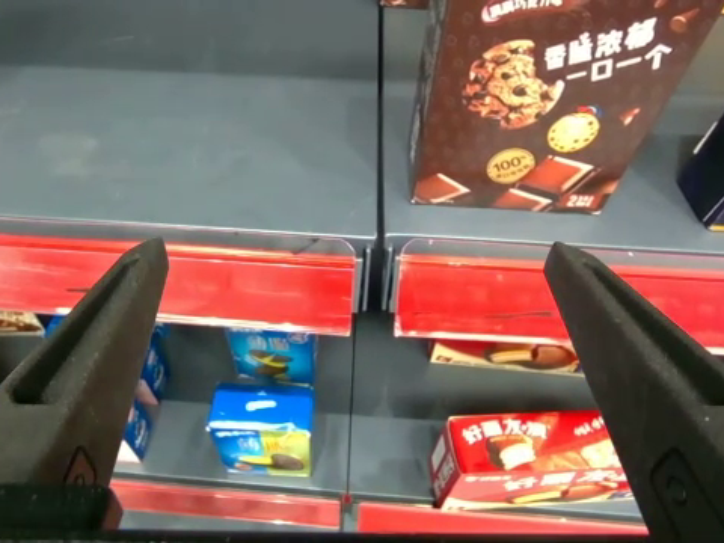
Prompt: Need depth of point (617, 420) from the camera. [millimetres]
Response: 100

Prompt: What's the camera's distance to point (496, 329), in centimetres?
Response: 24.2

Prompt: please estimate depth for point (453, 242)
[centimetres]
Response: 23.5

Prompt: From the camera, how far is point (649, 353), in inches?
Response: 3.6

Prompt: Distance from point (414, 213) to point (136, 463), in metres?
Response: 0.474

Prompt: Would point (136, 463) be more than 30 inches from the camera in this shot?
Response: no

